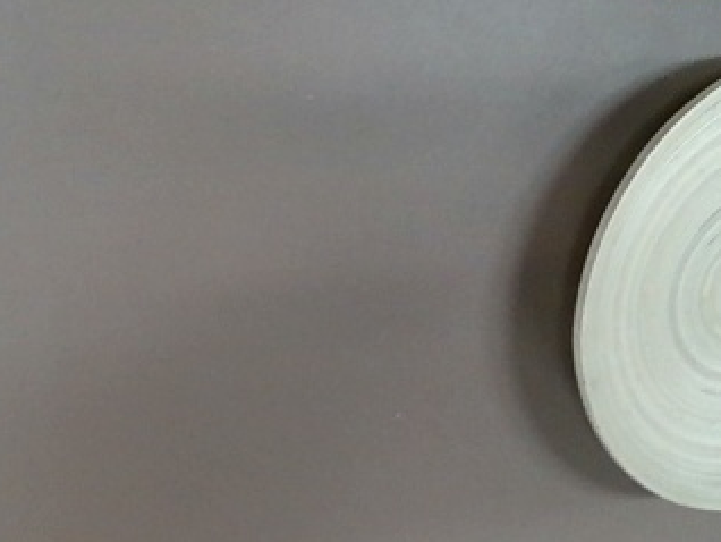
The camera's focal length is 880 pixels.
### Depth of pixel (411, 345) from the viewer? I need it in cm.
55.4 cm from the camera.

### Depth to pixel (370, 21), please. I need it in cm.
Its depth is about 50.4 cm.

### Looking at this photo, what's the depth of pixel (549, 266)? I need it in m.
0.577 m.

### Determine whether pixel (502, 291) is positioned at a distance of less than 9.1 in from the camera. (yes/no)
no

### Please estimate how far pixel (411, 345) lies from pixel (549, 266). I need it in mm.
Best guess: 102 mm.

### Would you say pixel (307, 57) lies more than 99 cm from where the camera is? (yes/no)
no

